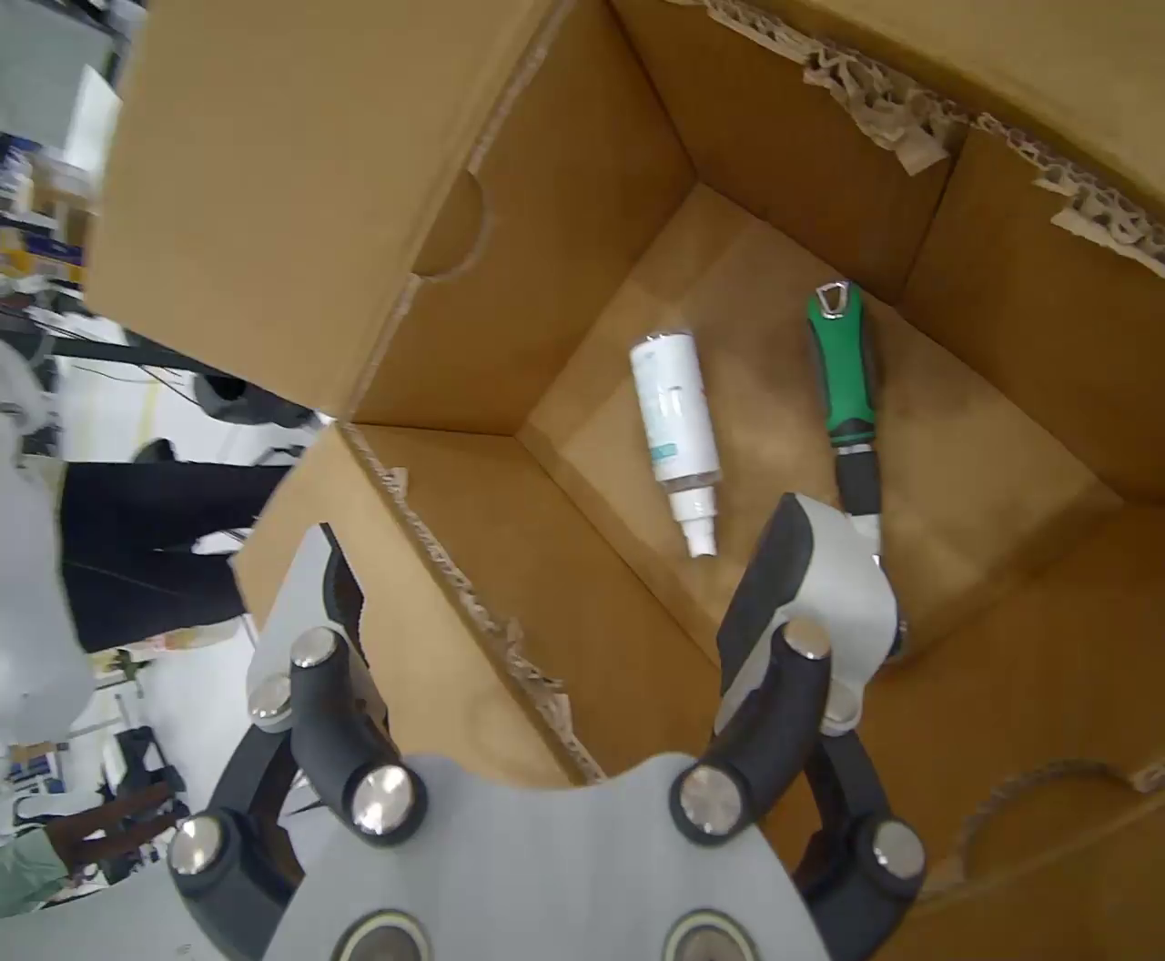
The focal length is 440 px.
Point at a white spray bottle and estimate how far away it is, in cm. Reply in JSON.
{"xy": [678, 422], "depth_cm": 25.9}
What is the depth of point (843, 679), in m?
0.080
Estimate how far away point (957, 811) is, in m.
0.138
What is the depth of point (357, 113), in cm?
15.8
